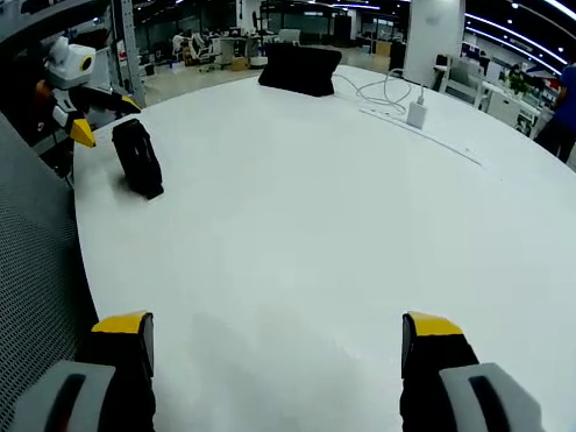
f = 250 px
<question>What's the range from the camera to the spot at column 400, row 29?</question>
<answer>4.04 metres.</answer>
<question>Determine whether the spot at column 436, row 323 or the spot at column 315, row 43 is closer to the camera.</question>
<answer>The spot at column 436, row 323.</answer>
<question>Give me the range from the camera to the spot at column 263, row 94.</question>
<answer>0.59 metres.</answer>
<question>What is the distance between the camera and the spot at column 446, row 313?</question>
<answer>0.18 metres.</answer>
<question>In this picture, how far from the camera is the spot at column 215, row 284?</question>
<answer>0.20 metres.</answer>
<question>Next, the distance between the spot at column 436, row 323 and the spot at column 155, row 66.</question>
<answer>6.56 metres.</answer>
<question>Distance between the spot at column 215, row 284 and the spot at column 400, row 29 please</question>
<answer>6.35 metres.</answer>
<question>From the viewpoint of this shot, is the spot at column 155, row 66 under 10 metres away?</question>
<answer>Yep.</answer>
